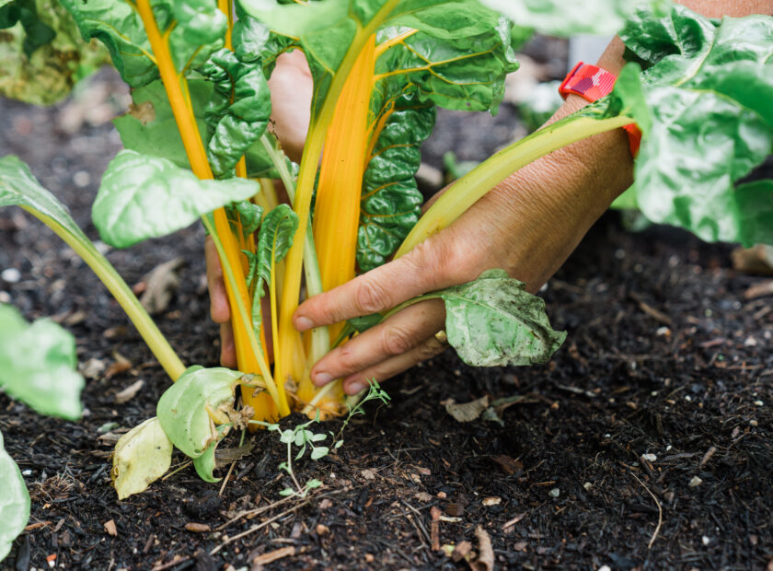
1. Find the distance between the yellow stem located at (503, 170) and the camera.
46.9 cm
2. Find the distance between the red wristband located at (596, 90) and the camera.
49.2 cm
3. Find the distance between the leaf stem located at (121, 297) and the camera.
49.8 cm
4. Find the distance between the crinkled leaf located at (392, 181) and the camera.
51.7 cm
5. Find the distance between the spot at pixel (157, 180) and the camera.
39.4 cm
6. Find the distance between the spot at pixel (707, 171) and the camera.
39.8 cm
